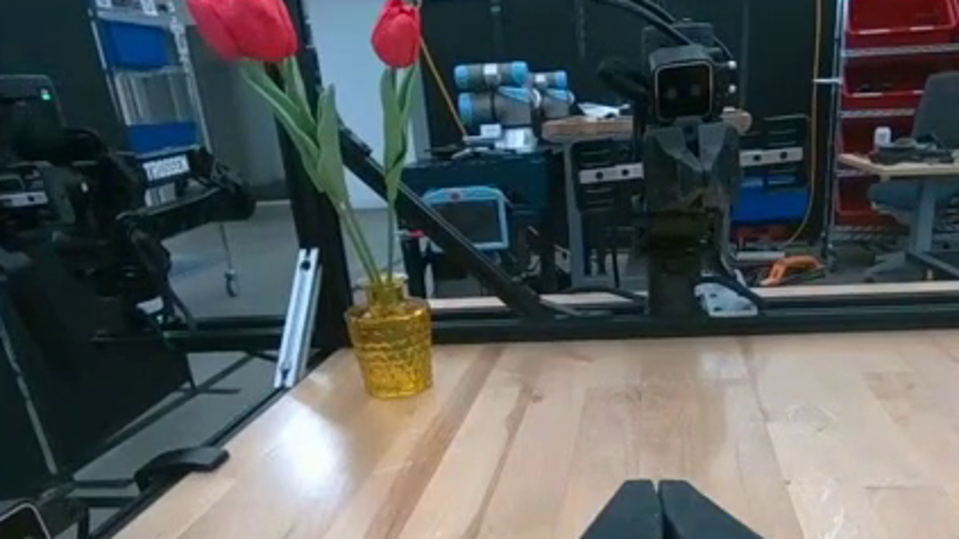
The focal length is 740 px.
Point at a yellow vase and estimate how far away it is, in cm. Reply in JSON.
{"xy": [388, 322], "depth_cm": 62.9}
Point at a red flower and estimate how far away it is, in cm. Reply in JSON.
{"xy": [241, 16], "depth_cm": 45.5}
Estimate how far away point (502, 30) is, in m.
3.793
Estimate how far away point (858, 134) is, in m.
4.128
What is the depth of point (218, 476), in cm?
52.3
